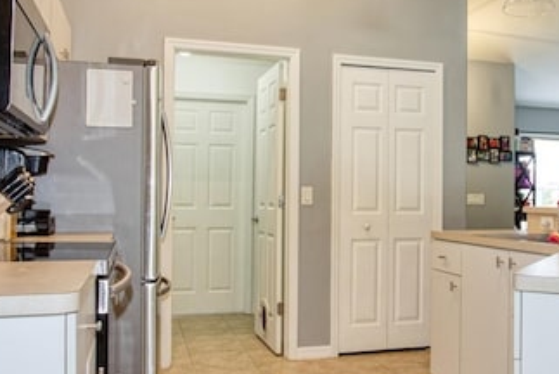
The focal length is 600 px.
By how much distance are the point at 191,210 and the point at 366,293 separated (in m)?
2.06

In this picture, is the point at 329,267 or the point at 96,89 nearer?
the point at 96,89

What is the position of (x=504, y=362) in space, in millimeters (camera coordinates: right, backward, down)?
(958, -2432, 750)

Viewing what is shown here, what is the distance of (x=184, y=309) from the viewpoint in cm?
545

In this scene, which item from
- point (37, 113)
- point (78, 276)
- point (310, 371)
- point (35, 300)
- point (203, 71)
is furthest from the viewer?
point (203, 71)

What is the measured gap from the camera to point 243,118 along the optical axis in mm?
5520

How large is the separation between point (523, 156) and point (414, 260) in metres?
4.97

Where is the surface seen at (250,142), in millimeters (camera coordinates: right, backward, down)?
(-248, -5482, -398)

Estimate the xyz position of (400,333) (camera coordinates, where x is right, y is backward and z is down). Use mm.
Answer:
(836, -4017, 1006)

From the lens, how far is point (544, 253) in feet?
7.22

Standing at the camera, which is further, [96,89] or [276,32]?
[276,32]

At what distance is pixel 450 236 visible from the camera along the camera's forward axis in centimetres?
294

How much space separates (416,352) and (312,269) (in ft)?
3.06

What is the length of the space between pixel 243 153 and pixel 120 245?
2.70 m

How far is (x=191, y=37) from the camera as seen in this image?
12.4 feet

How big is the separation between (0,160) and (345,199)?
200 cm

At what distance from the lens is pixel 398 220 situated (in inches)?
159

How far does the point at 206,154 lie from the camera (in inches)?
216

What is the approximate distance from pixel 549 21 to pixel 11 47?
213 inches

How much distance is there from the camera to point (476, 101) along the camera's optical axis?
670 centimetres

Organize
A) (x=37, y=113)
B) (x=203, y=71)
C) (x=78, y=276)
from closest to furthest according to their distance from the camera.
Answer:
(x=78, y=276), (x=37, y=113), (x=203, y=71)

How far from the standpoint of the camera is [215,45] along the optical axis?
381 cm

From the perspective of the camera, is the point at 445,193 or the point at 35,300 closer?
the point at 35,300
